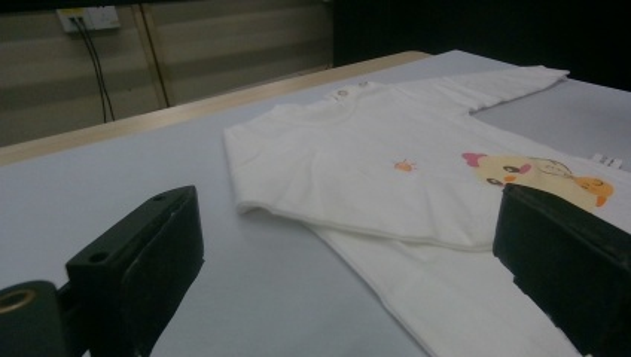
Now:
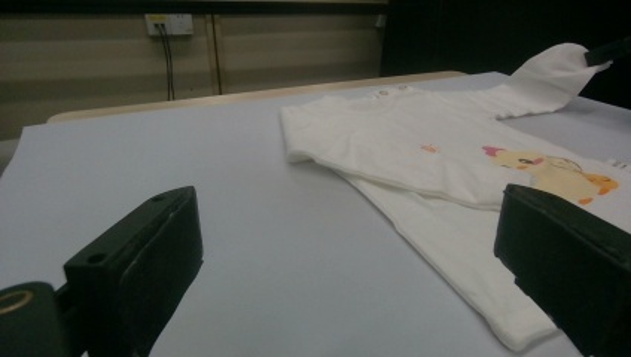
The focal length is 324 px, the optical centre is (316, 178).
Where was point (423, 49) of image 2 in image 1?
[376, 24]
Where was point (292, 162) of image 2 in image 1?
[244, 213]
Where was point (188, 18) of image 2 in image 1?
[111, 9]
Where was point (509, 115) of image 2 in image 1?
[482, 106]
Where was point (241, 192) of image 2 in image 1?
hidden
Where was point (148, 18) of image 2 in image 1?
[60, 13]
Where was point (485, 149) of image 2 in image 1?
[466, 157]
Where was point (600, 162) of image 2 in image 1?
[587, 160]
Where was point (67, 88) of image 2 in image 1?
out of view
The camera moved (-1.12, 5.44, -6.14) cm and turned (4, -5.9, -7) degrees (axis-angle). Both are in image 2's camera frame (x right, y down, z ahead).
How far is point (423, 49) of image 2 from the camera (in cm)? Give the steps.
In image 1: (376, 24)
Lens distortion: small
With the camera's turn undone = (376, 24) rotated by (-4, 5.9, 7) degrees = (426, 57)
Disparity in y = 57 − 49 = 8 px, too small to triangulate
Depth by eye ≈ 127.3 cm
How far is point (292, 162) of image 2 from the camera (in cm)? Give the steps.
In image 1: (244, 213)
Lens distortion: small
With the camera's turn undone = (244, 213) rotated by (-4, 5.9, 7) degrees = (273, 228)
Disparity in y = 228 − 162 = 66 px
Pixels from centre = 228 − 178 = 50 px
Depth = (focal length × move down − pixels from centre × move ahead) / disparity = (324 × 5.44 − 50 × (-6.14)) / 66 = (1762.56 − (-307)) / 66 = 2069.56 / 66 = 31.4 cm
